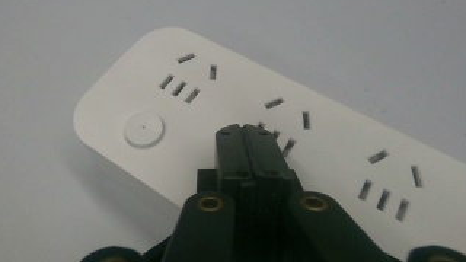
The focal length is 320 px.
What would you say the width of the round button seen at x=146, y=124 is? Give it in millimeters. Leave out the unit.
15
